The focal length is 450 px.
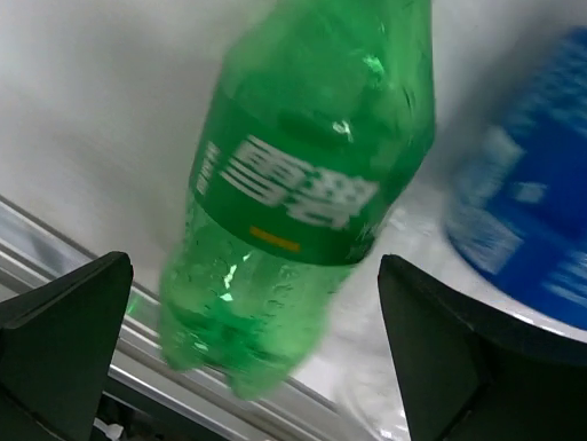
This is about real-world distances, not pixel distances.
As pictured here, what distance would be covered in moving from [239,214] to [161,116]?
66 millimetres

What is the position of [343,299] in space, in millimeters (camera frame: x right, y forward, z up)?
(23, 212, -37)

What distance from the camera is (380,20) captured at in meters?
0.106

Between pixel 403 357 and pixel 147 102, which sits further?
pixel 147 102

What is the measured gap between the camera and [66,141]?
0.166 m

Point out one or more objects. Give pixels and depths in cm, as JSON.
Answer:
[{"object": "green bottle", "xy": [301, 174], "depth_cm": 10.8}]

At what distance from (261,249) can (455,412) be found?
5.9cm

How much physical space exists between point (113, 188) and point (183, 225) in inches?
1.26

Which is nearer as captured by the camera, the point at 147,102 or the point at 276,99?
the point at 276,99

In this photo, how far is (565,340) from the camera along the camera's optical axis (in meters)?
0.080

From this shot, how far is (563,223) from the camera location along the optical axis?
117 mm

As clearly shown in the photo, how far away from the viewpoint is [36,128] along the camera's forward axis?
0.163 m

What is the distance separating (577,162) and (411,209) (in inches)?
2.98

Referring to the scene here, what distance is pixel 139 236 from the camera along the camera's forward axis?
0.193 meters

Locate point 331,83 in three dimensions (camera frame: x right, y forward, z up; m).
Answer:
(0.009, 0.103, 0.032)

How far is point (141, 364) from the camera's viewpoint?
0.253m

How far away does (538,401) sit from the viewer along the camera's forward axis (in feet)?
0.210

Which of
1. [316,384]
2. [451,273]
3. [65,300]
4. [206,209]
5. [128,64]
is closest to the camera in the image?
[65,300]
